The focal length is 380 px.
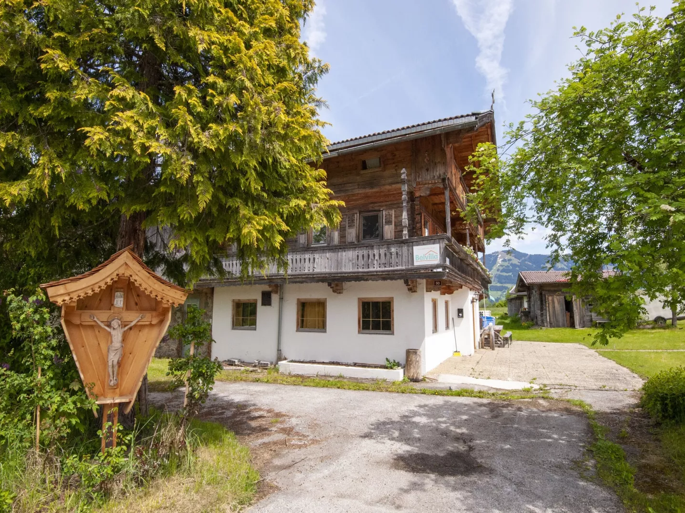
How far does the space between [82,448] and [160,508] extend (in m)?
1.45

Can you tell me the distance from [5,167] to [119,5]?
2650 mm

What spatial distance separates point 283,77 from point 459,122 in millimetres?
7298

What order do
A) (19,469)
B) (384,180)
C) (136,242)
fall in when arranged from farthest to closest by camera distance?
(384,180)
(136,242)
(19,469)

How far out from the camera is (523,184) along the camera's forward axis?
6.92 m

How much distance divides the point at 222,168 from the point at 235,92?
44.0 inches

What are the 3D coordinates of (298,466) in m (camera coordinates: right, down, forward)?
(-0.63, 3.04, 5.55)

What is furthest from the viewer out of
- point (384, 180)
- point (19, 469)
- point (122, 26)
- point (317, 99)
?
point (384, 180)

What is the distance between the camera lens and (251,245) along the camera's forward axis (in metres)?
6.33

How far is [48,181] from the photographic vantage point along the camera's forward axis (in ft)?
15.3

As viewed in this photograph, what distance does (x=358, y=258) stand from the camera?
12.7m

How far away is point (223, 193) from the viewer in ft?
19.6

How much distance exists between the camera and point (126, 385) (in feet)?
15.6

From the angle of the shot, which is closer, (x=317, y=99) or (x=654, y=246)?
(x=654, y=246)

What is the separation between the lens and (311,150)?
21.9 feet

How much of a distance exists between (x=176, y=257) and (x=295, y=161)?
13.9ft

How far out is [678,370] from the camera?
7614mm

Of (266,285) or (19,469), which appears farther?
(266,285)

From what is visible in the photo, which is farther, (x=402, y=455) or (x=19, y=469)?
(x=402, y=455)

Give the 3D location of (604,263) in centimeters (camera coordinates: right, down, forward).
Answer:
(338, 10, 484)

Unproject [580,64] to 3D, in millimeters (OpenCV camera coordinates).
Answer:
(4160, -3355, 6575)

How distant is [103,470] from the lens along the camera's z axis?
4088 millimetres

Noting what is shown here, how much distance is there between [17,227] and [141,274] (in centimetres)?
278
